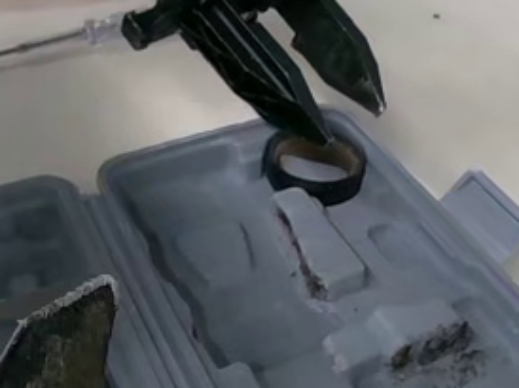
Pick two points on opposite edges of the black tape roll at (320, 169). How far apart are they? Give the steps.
Physical span: about 4.2 cm
Edge pixels: (265, 166), (365, 173)
Span in the image = sqrt((365 - 265)^2 + (173 - 166)^2) = 100 px
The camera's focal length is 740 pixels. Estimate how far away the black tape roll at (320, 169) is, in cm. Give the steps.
Depth = focal length * physical span / span in the image = 740 * 4.2 / 100 = 31.1 cm
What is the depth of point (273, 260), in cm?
28.3
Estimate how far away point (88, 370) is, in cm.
9.0
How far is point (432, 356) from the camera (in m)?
0.254
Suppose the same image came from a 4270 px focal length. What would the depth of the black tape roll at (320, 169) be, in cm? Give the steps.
Depth = focal length * physical span / span in the image = 4270 * 4.2 / 100 = 179.3 cm
